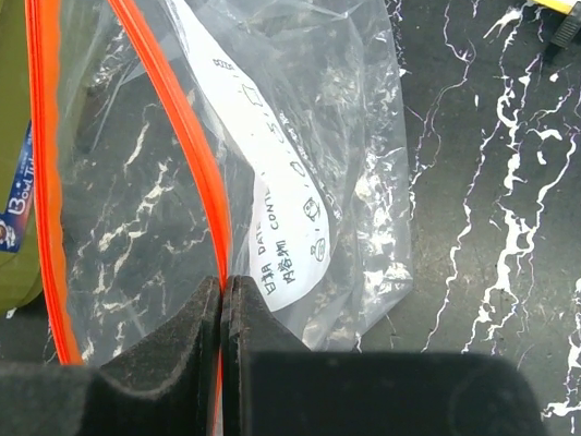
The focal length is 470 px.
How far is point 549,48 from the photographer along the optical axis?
1.328 feet

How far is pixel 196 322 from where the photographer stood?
0.103m

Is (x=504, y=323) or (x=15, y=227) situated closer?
(x=504, y=323)

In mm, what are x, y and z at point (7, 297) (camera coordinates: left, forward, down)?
(264, 414, 73)

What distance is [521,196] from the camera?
15.27 inches

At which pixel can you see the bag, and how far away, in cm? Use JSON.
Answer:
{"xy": [322, 117], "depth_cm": 42.5}

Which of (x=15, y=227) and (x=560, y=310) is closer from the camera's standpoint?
(x=560, y=310)

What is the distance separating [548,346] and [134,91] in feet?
1.433

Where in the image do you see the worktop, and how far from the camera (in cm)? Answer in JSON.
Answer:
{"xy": [551, 237], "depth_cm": 37.8}

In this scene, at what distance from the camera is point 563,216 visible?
37.9cm

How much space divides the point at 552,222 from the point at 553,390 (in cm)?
12.5

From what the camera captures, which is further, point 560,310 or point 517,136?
point 517,136

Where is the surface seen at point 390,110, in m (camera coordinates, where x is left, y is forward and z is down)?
(-0.086, 0.423, -0.093)

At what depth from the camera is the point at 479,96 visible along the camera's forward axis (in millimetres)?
410

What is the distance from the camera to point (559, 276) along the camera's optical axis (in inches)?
14.61

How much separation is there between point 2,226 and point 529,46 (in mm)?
466

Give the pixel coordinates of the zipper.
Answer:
(171, 89)

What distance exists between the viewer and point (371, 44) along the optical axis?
0.438m

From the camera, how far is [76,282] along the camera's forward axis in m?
0.458

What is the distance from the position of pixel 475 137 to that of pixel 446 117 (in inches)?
1.17
